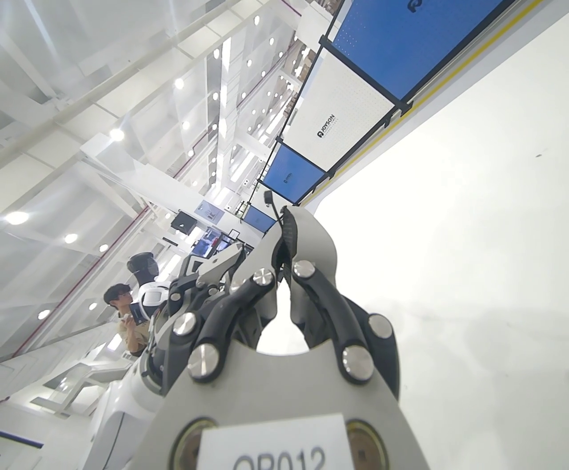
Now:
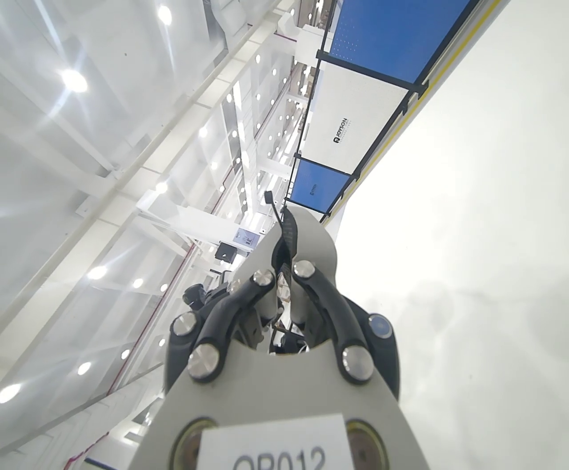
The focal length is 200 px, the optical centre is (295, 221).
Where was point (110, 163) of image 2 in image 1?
[51, 88]
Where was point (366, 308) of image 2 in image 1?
hidden
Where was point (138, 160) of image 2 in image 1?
[91, 94]
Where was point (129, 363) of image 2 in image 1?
[48, 324]
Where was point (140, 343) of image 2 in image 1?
[64, 304]
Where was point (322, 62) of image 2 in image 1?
[324, 50]
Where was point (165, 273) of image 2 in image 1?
[107, 232]
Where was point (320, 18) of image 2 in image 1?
[329, 1]
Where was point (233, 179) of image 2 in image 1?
[205, 146]
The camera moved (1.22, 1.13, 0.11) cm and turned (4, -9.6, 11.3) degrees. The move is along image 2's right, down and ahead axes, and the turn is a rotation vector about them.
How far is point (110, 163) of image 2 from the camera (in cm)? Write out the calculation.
In image 1: (51, 88)
Lens distortion: too large to triangulate
Estimated depth: about 299.7 cm
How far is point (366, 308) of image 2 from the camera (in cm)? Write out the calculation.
In image 1: hidden, so can't triangulate
Estimated depth: about 33.6 cm
